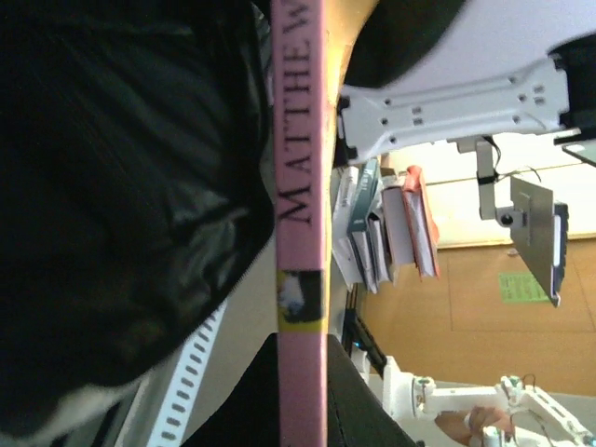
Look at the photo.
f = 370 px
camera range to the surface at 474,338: 2979 millimeters
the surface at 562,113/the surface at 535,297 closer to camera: the surface at 562,113
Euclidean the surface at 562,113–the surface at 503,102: 51 millimeters
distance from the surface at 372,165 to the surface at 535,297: 2884 millimeters
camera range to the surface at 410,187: 675 millimeters
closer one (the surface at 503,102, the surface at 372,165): the surface at 503,102
